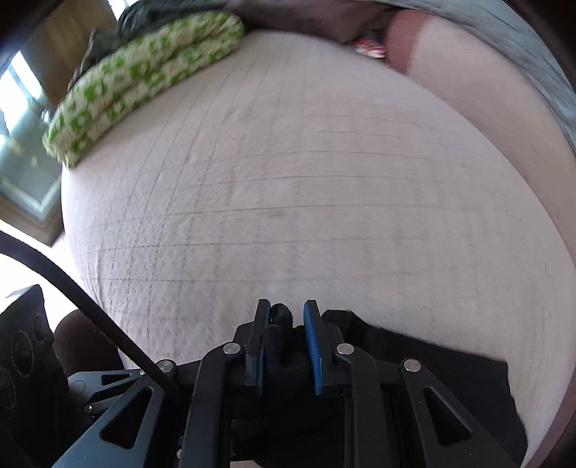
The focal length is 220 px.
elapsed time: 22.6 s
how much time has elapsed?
22.6 seconds have elapsed.

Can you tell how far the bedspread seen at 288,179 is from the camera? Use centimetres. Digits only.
21.8

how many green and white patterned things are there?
there's one green and white patterned thing.

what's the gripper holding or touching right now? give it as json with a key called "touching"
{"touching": "black fabric"}

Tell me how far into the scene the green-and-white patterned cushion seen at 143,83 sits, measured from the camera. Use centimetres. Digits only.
26.8

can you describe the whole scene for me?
it's a view over a bed or similar soft surface covered in a pale pinkish cloth, seen through a wide, curved lens. a black gripper is at the bottom next to some dark fabric, and a green and white patterned item sits near the top left. there's more fabric along the top right edge.

